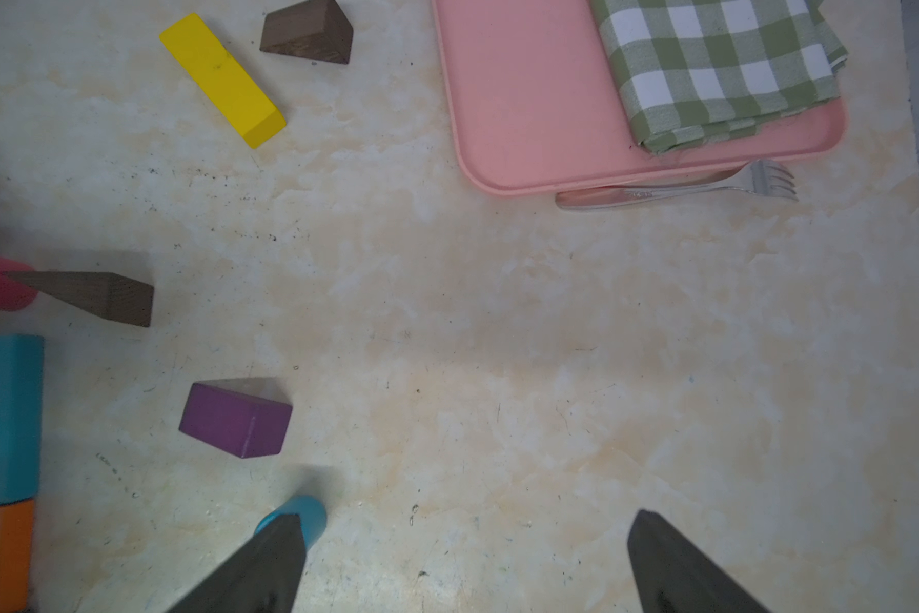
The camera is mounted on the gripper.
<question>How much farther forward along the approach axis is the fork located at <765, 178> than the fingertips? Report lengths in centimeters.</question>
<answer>Looking down the gripper's axis, the fingertips are behind the fork located at <765, 178> by 21 centimeters.</answer>
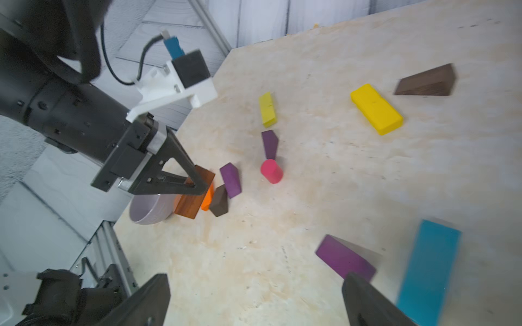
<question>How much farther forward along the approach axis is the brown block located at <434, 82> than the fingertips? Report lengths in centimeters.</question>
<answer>Looking down the gripper's axis, the fingertips are behind the brown block located at <434, 82> by 20 centimeters.</answer>
